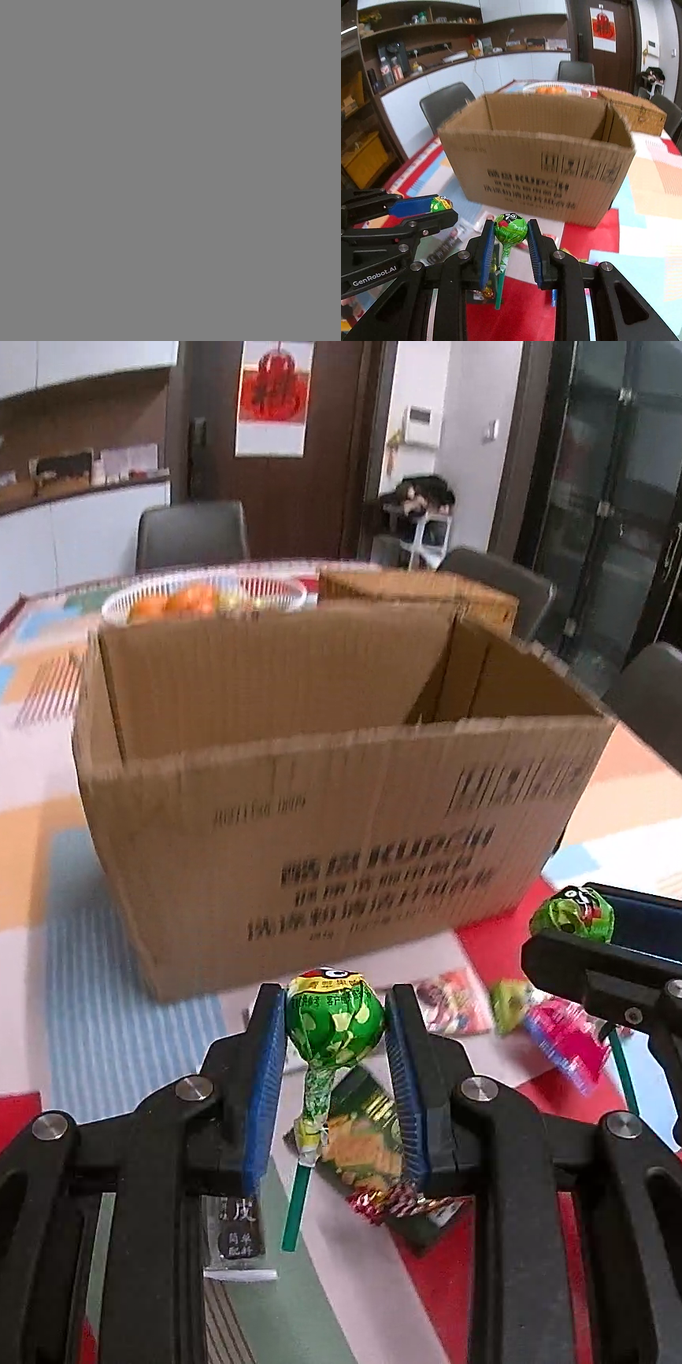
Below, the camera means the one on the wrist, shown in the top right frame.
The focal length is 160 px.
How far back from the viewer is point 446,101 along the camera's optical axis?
813 millimetres

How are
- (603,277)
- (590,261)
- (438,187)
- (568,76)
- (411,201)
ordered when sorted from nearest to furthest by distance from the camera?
(603,277), (411,201), (590,261), (438,187), (568,76)

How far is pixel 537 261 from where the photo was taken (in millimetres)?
69

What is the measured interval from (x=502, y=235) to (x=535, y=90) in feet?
2.137

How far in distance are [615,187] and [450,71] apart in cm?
138.9

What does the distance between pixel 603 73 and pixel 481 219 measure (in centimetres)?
243.8

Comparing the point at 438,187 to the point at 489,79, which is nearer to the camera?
the point at 438,187

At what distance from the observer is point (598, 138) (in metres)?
0.260

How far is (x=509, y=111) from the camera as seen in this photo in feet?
0.951

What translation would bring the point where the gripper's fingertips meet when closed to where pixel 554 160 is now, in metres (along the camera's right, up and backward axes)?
(0.041, 0.055, -0.028)

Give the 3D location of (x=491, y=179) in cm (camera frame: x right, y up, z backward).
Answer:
(-2.7, -1.2, -21.4)

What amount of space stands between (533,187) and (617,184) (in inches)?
3.90

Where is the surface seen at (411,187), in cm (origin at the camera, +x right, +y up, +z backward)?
(-24.2, -3.8, -33.7)

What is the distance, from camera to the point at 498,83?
181.9 cm

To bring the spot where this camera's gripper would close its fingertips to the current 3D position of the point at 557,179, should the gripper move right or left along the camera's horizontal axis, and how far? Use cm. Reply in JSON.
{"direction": "right", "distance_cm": 5.0}

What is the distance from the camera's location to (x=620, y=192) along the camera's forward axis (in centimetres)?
25.6

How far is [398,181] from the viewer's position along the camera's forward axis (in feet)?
1.180

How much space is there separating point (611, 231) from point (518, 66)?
201.3 centimetres

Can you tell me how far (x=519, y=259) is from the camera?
20.0cm

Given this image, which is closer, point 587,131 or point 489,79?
point 587,131

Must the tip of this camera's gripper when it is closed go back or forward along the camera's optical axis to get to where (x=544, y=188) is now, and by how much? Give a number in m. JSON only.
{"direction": "forward", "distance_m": 0.063}

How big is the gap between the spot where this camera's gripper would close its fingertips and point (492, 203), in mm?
137

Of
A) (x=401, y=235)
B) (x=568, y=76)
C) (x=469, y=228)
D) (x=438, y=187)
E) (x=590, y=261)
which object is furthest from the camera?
(x=568, y=76)

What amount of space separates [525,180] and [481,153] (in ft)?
0.201

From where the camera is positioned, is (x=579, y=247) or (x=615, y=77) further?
(x=615, y=77)

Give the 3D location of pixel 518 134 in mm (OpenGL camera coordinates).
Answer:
(7, 34, -151)

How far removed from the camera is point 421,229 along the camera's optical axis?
9.8 centimetres
